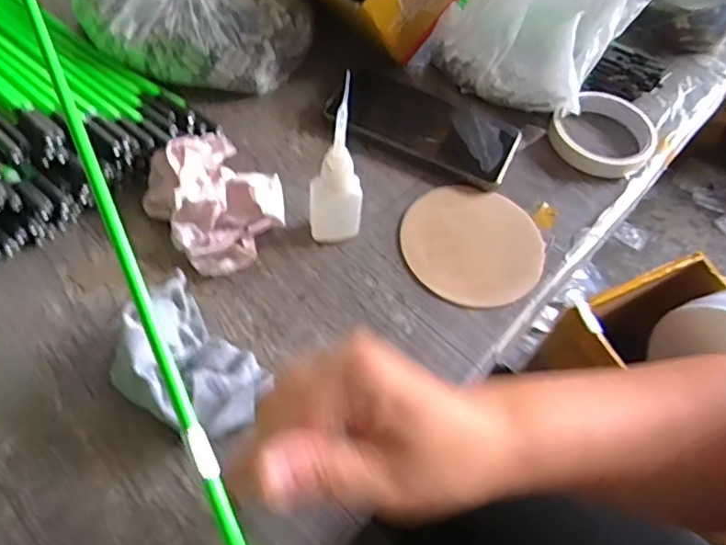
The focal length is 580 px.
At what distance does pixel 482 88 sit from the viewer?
0.511 meters

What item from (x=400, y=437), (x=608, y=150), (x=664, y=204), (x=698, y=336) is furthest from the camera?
(x=664, y=204)

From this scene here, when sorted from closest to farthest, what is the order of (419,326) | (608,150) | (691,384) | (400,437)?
(400,437)
(691,384)
(419,326)
(608,150)

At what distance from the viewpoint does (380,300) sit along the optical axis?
0.413m

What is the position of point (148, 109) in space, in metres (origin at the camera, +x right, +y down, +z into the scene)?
(-0.170, -0.130, 0.451)

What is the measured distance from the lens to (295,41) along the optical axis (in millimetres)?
497

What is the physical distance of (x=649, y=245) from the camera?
132.0 cm

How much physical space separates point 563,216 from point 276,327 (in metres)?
0.240

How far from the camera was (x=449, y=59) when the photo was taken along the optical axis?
0.529 meters

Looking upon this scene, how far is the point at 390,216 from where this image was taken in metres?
0.449

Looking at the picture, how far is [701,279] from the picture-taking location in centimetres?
88.3

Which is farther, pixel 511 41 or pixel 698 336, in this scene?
pixel 698 336

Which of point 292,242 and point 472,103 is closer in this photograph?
point 292,242

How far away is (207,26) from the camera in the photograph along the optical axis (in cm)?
46.1

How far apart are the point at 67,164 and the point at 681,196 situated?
53.25 inches

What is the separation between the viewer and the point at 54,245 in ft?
1.350

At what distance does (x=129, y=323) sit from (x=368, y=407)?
0.173m

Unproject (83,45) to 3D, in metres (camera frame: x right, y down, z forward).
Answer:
(-0.242, -0.197, 0.485)

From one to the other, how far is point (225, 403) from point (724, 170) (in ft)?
4.514

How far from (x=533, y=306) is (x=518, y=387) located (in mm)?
129

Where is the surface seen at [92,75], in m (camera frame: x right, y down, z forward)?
(-0.221, -0.161, 0.461)

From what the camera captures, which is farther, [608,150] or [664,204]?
[664,204]

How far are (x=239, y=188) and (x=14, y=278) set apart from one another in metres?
0.161
